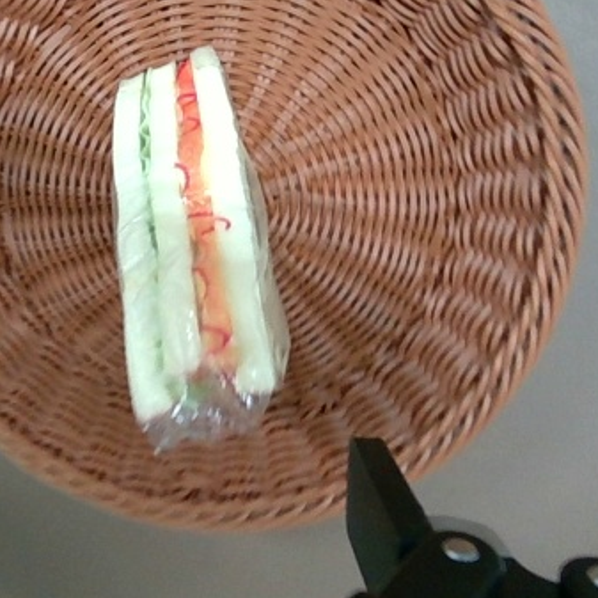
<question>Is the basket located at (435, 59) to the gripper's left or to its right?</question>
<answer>right</answer>
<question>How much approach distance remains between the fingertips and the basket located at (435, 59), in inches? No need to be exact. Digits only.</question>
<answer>6</answer>
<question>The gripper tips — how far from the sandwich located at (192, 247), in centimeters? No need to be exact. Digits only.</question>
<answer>9</answer>
